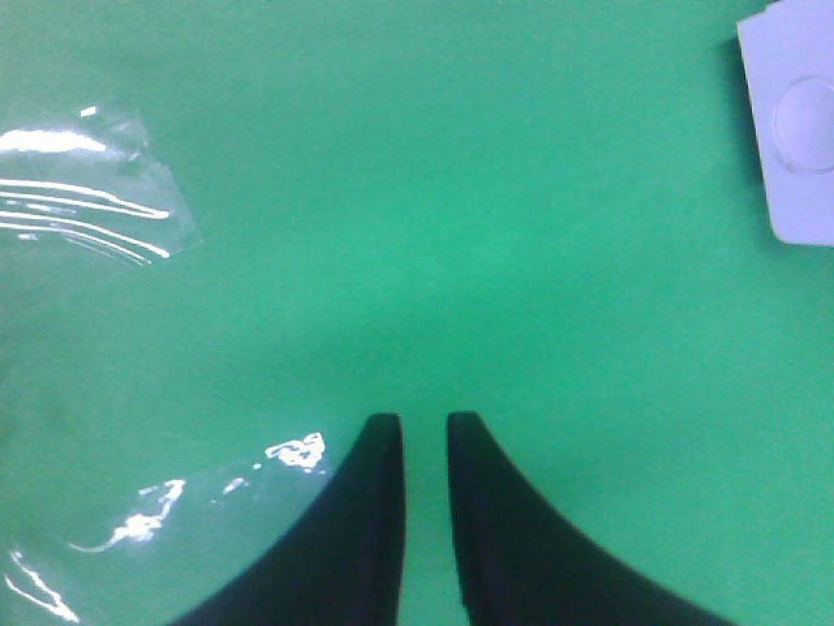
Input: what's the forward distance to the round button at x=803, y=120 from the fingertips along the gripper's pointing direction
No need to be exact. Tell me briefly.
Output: 15 cm from the fingertips.
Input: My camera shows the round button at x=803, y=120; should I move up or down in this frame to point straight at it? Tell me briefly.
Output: Nudge it up.
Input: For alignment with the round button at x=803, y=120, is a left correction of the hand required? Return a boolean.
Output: False
